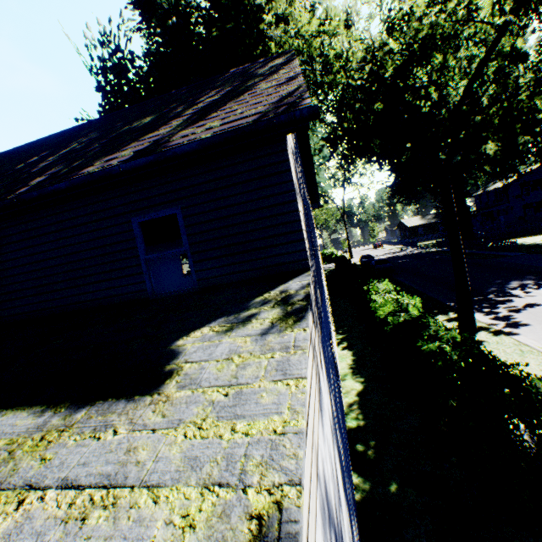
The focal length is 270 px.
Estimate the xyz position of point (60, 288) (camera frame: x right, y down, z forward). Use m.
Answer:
(-4.35, 0.36, 5.60)

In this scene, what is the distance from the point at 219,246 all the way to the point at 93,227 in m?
2.63

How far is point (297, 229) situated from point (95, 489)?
3868 millimetres

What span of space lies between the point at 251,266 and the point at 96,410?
303 cm

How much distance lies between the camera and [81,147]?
7.04 meters

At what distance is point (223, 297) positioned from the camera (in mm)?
4281

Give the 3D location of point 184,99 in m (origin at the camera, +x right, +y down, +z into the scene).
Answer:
(-2.57, -5.07, 8.02)

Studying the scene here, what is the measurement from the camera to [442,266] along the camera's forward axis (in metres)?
28.1

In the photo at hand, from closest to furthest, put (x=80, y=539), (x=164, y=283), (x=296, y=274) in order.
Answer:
1. (x=80, y=539)
2. (x=296, y=274)
3. (x=164, y=283)

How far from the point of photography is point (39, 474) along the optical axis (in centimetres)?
173

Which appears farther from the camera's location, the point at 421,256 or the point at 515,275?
the point at 421,256

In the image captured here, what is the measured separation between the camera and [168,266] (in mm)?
16109

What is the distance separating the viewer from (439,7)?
32.2ft

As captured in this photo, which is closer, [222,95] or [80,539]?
[80,539]

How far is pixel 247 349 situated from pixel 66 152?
8030 millimetres

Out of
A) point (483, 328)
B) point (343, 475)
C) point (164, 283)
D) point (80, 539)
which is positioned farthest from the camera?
point (164, 283)

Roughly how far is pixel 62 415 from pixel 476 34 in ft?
58.5

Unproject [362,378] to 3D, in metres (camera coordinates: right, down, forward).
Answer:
(3.17, 3.76, 9.44)

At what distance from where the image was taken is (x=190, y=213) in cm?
489

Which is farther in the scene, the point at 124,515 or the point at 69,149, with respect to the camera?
the point at 69,149

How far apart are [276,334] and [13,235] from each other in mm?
6345

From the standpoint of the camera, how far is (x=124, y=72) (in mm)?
12133

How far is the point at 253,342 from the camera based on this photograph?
2.70 metres
